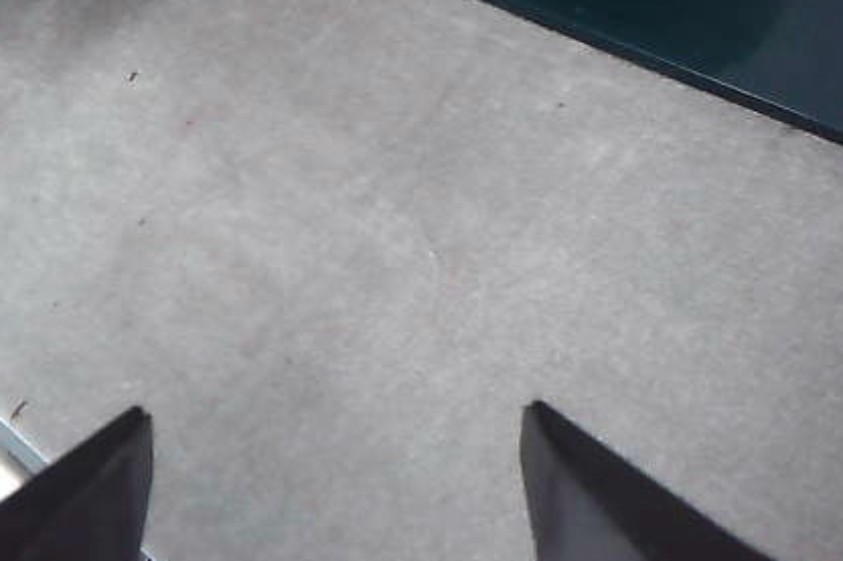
In which lateral direction, left or right, does the dark tray at [817, 15] sit relative to the gripper? Format: JSON Answer: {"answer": "right"}
Quick check: fingertips to the dark tray at [817, 15], along the approach axis, how far (millimeters)? Format: JSON Answer: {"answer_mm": 231}
